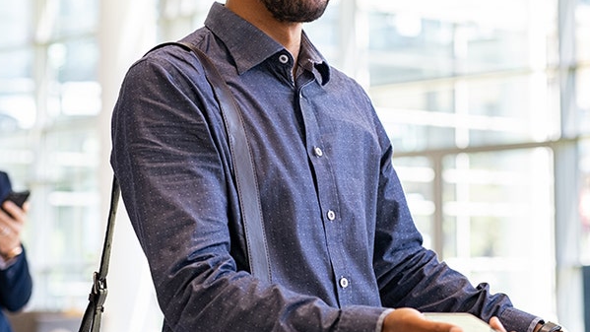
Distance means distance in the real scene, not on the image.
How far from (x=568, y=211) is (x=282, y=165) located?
1030 centimetres

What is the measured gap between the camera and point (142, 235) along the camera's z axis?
1.99m

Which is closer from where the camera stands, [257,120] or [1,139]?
[257,120]

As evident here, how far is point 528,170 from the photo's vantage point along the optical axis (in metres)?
12.6

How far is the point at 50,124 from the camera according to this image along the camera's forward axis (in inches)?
682

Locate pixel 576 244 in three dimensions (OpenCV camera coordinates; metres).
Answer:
(2.55, 0.71, 12.12)

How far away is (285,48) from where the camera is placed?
222 centimetres

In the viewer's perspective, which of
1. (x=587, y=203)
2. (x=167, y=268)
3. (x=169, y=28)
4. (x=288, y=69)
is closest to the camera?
(x=167, y=268)

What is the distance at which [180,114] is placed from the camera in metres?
1.99

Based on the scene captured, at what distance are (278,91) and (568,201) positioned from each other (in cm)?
1018

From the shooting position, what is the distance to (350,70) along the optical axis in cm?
1378

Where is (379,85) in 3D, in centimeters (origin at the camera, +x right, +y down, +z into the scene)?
(87, -83, 1372)

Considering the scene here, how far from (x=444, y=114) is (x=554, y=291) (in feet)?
6.85

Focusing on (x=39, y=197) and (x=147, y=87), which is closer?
(x=147, y=87)

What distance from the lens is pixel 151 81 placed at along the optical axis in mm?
2026

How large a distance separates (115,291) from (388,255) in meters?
12.2

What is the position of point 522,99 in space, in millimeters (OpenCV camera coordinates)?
(2119, -615, 12463)

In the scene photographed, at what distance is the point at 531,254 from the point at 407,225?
34.5 feet

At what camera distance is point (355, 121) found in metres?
2.31

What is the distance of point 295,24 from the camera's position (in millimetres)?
2239

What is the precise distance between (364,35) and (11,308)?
32.6ft

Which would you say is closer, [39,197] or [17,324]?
[17,324]

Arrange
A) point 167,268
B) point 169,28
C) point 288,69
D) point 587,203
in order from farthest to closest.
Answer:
1. point 169,28
2. point 587,203
3. point 288,69
4. point 167,268
